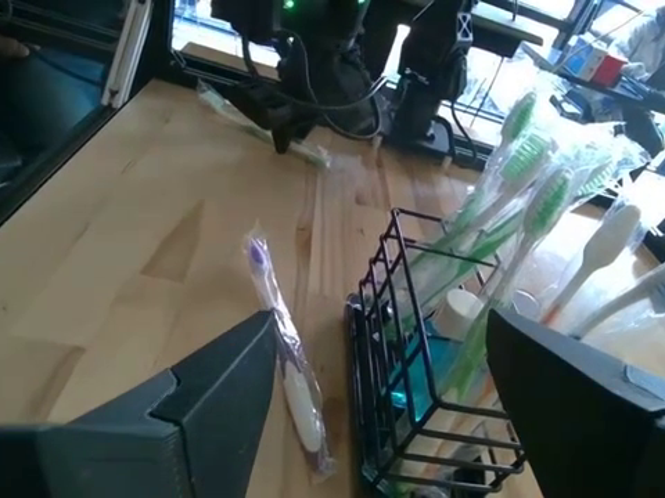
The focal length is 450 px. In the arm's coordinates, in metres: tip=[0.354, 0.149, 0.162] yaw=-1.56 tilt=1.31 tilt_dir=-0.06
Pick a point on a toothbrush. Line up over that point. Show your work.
Toothbrush: at (607, 242)
Going straight down, the gripper lands: below the image
Offset right in the image ≈ 0.108 m
Offset up in the image ≈ 0.082 m
Image right, in the arm's axes = (cos(yaw), sin(yaw)) = (cos(-1.56), sin(-1.56)) = (0.011, -1.000)
Image up, in the arm's axes = (-sin(yaw), cos(yaw)) = (1.000, 0.011)
Move = offset right * image right + offset up * image up = 0.108 * (0.011, -1.000) + 0.082 * (1.000, 0.011) = (0.083, -0.107) m
Target = tip + move = (0.354, 0.149) + (0.083, -0.107) = (0.437, 0.042) m
Distance to move = sqrt(0.083^2 + (-0.107)^2) = 0.135 m
Lined up to begin with (within 0.02 m)? 0.135 >= 0.02, so no
